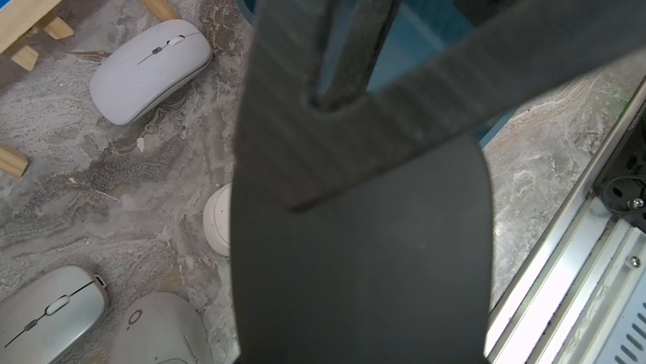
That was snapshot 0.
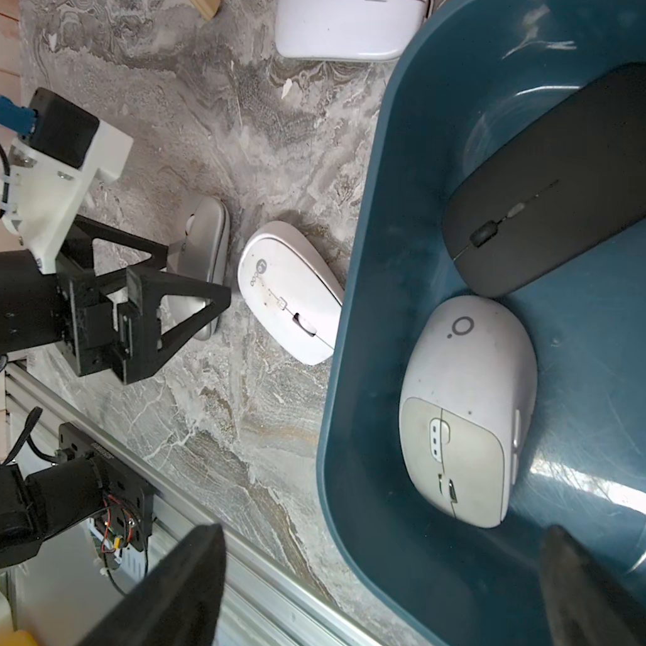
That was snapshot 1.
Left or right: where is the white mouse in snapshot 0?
left
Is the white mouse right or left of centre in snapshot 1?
right
